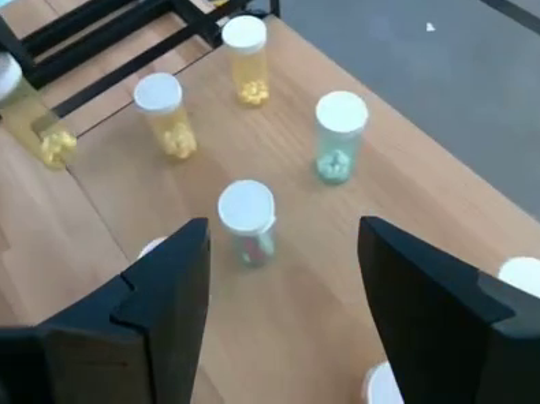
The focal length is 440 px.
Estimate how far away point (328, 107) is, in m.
0.232
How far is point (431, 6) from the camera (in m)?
1.723
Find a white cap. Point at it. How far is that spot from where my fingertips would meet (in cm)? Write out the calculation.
Where the fingertips would meet: at (292, 234), depth ≈ 10.9 cm
White cap: at (245, 30), depth ≈ 26.6 cm
Ahead = object depth − fingertip depth = 26.6 − 10.9 = 15.7 cm
Right of the fingertips ≈ -1.3 cm
Down from the fingertips ≈ -9.5 cm
Total distance = √(ahead² + right² + down²) = √(15.7² + (-1.3)² + (-9.5)²) = 18.4 cm
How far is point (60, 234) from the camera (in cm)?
43.8
